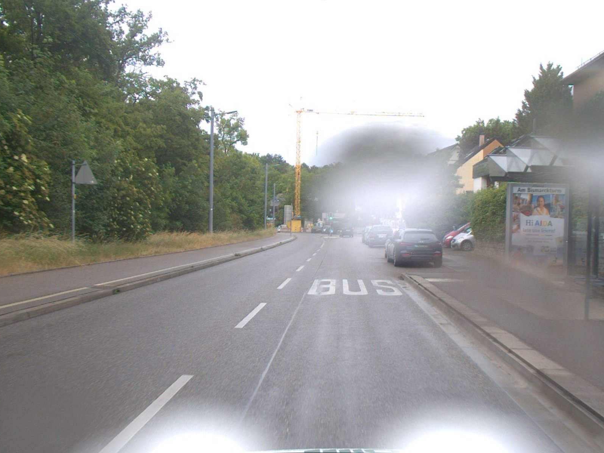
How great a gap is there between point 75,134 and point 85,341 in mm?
17419

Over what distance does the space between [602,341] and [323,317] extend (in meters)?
4.44

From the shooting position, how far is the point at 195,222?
42355mm

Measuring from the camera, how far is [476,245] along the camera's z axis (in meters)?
31.8

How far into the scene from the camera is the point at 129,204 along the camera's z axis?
2781 centimetres

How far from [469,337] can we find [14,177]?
14.7 metres

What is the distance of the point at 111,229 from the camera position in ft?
89.6

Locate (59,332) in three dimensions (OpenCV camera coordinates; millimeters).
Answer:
(-3310, 1375, 8447)

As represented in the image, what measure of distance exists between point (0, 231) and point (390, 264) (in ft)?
49.3

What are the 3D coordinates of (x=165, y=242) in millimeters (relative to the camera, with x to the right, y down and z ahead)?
(-7470, 828, 33671)

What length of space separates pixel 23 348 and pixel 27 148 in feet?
43.2

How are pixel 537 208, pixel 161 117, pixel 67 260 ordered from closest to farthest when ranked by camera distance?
pixel 537 208 < pixel 67 260 < pixel 161 117

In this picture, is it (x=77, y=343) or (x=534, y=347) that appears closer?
(x=534, y=347)

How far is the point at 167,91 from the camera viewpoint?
4392 centimetres

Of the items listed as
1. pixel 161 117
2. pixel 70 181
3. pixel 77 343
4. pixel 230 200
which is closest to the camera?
pixel 77 343

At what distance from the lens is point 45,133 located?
2106 cm

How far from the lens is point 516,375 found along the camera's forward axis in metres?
6.26

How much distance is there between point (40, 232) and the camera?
1934cm

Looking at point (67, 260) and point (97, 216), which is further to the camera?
point (97, 216)

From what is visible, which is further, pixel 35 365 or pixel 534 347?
pixel 534 347

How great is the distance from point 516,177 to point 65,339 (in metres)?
8.69

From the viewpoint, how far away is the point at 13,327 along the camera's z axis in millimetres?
8631

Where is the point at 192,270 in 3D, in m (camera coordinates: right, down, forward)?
(-3.61, 1.37, 20.30)
